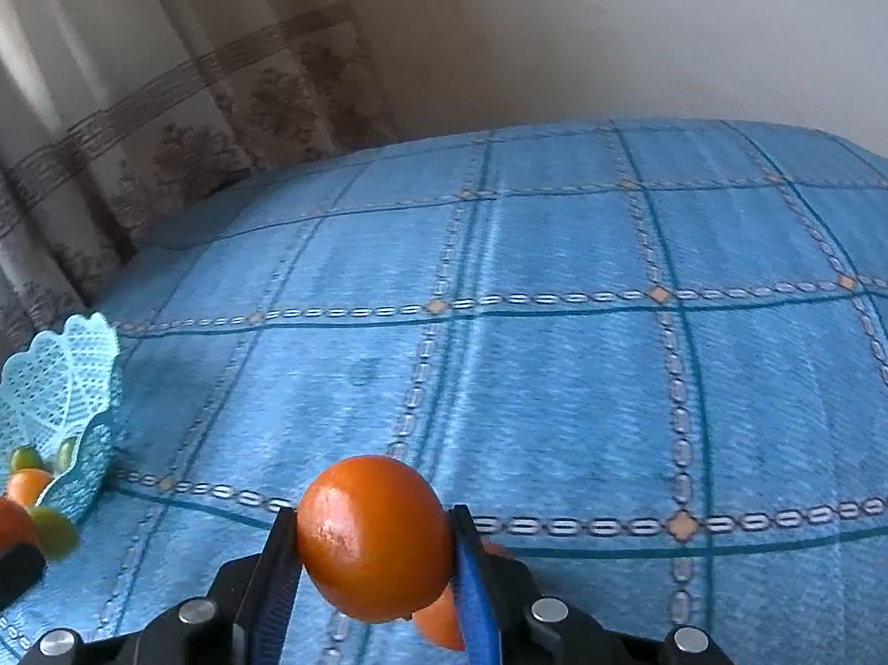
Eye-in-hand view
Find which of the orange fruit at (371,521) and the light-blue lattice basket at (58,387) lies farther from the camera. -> The light-blue lattice basket
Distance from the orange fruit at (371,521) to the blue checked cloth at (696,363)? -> 17.9cm
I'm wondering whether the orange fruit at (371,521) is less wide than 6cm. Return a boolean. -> True
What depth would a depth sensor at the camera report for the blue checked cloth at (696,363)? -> 18.7cm
